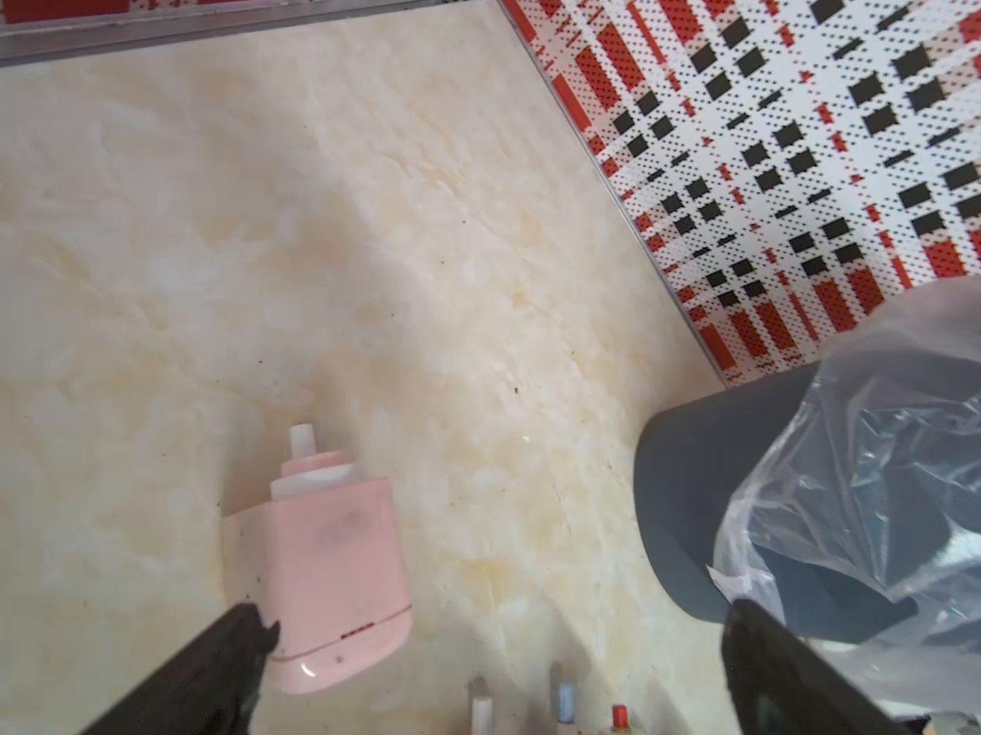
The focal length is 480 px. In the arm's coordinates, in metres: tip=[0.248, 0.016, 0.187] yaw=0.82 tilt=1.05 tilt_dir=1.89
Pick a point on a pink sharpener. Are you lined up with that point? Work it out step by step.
Pink sharpener: pixel (331, 563)
Spot straight below the gripper: (303, 603)
Error right in the picture: about 0.008 m
Error up in the picture: about 0.012 m
Picture right, in the arm's axes = (cos(yaw), sin(yaw)) = (cos(0.82), sin(0.82)) = (0.682, 0.731)
Picture up, in the arm's axes = (-sin(yaw), cos(yaw)) = (-0.731, 0.682)
Move = error right * picture right + error up * picture up = 0.008 * (0.682, 0.731) + 0.012 * (-0.731, 0.682) = (-0.003, 0.014) m
Target = tip + move = (0.248, 0.016) + (-0.003, 0.014) = (0.245, 0.030) m
Length of the move = sqrt((-0.003)^2 + 0.014^2) = 0.014 m
Lined up (within 0.02 m)? 0.014 < 0.02, so yes
